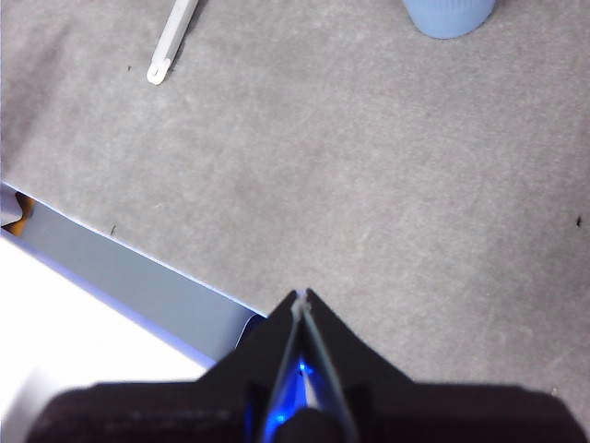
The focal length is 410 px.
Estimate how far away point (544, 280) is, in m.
0.237
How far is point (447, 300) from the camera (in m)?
0.254
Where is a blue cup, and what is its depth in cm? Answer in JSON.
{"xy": [443, 18], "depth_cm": 25.9}
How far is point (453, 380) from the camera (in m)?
0.245
